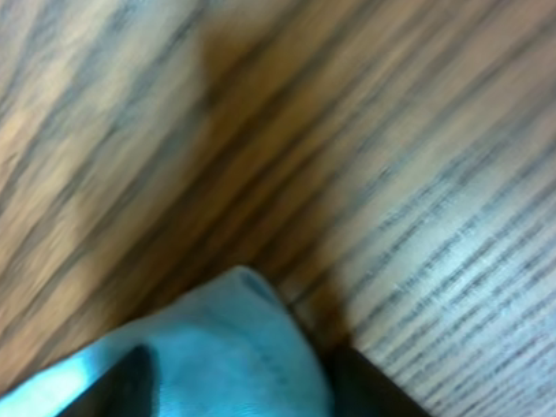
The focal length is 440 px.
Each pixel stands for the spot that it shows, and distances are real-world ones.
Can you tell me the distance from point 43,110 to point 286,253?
0.052m

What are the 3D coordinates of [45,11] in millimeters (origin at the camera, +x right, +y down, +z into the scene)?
(-39, -33, 71)

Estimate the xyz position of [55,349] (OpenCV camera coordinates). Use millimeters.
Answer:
(-50, 32, 96)

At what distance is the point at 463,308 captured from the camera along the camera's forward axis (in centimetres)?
9.3

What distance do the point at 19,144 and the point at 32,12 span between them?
2.3cm

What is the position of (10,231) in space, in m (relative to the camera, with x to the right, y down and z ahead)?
(-0.054, 0.005, 0.085)

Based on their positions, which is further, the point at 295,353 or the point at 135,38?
the point at 295,353

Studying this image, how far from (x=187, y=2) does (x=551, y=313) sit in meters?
0.091

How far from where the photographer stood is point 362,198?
84mm

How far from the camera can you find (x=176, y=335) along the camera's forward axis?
0.301ft

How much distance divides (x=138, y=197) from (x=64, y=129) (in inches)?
0.71

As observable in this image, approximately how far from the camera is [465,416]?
0.103 meters

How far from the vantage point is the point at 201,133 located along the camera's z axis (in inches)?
3.10

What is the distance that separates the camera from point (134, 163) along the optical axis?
0.080 meters

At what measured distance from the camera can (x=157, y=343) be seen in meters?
0.092

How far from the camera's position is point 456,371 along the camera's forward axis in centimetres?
9.8

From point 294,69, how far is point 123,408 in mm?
63

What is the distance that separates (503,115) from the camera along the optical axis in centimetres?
7.8

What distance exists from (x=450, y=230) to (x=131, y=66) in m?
0.065

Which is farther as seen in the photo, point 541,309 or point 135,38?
point 541,309
